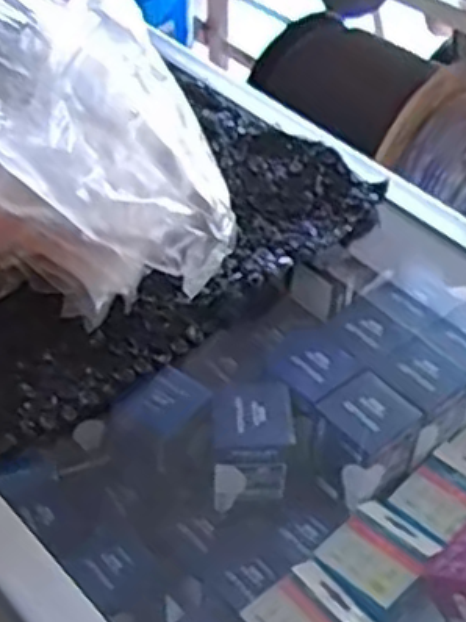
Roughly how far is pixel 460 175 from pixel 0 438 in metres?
0.98

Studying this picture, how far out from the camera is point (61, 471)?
2.129ft

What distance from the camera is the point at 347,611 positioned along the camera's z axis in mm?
534

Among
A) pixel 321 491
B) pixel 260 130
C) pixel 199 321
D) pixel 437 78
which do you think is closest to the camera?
pixel 199 321

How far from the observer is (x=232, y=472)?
0.59 m

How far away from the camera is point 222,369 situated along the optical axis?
2.108 feet

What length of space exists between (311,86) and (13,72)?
3.343ft

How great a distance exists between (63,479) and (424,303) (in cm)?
29.7

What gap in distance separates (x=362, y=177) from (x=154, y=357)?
8.83 inches

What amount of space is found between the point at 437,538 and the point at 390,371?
4.59 inches

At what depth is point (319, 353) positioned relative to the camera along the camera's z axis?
618mm

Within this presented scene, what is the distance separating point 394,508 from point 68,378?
24.3cm

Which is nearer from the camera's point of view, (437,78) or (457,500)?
(457,500)

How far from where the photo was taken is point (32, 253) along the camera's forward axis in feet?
1.85

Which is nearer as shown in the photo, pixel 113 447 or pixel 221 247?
pixel 221 247

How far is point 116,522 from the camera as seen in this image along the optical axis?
23.96 inches

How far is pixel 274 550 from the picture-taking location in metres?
0.61

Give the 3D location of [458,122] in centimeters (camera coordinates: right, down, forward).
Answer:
(32.6, -26.8, 134.4)

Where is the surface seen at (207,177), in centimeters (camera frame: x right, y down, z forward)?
(-1.6, -8.2, 57.5)

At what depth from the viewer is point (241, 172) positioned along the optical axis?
2.197 ft

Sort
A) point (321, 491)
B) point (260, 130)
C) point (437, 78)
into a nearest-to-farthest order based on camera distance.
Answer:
point (321, 491) → point (260, 130) → point (437, 78)

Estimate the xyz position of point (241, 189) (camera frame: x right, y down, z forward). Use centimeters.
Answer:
(0.6, -8.5, 65.4)

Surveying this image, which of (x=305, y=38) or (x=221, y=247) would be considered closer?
(x=221, y=247)
